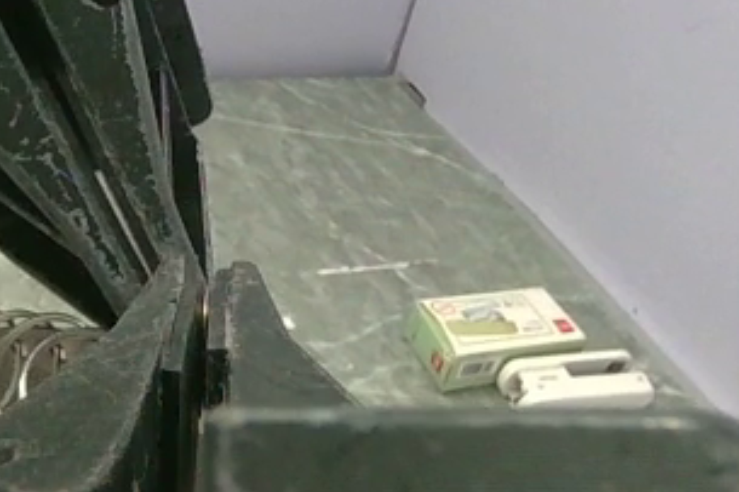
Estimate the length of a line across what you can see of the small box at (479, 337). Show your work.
True size ≈ 11.7 cm
Edge pixels: (415, 349), (573, 321)
Size in pixels = sqrt((573 - 415)^2 + (349 - 321)^2) = 160 px
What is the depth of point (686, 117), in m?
0.710
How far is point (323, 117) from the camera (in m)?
0.909
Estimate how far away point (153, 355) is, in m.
0.101
